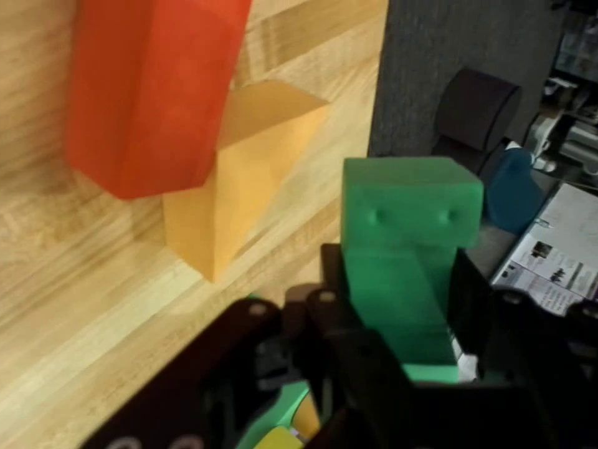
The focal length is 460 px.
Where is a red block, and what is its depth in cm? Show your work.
Location: (154, 99)
Edges: (69, 87), (224, 103)
Apparent size = √((224 - 69)² + (103 - 87)²) = 156 px
Actual size ≈ 4.9 cm
Distance from the camera = focal length · actual size / apparent size = 460 · 4.9 / 156 = 14.4 cm
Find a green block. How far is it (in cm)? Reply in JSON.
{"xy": [413, 205], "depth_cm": 13.7}
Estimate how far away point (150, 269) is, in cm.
22.9
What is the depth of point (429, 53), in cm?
272.8
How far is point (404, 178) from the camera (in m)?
0.141
